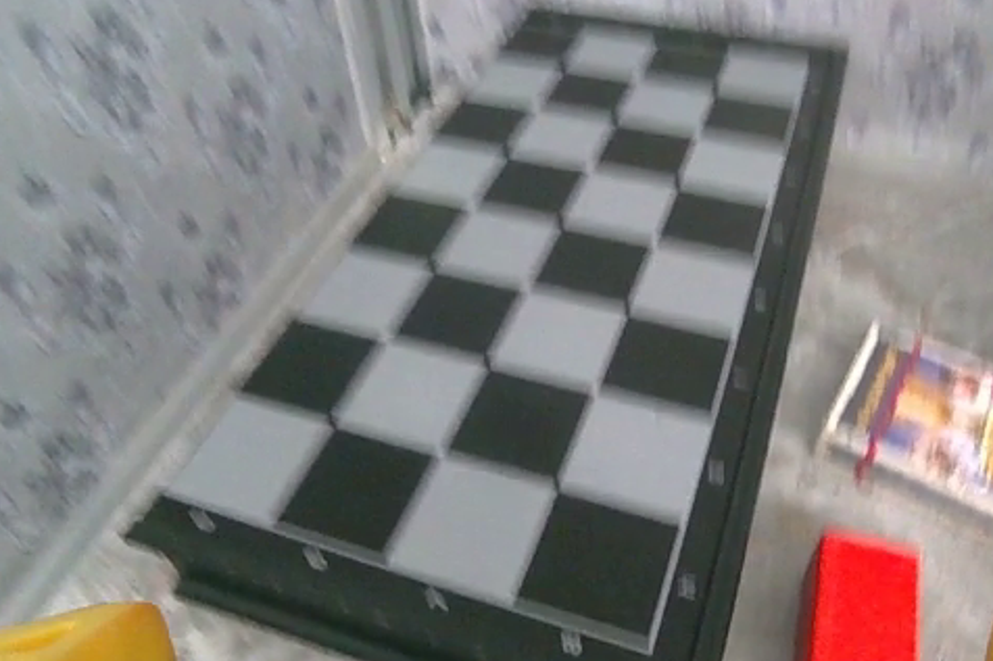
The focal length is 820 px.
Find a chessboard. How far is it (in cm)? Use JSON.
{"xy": [553, 297], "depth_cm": 31.1}
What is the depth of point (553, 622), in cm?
22.6
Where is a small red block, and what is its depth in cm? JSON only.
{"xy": [856, 647], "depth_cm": 23.1}
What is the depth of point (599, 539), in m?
0.243
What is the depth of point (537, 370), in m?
0.287
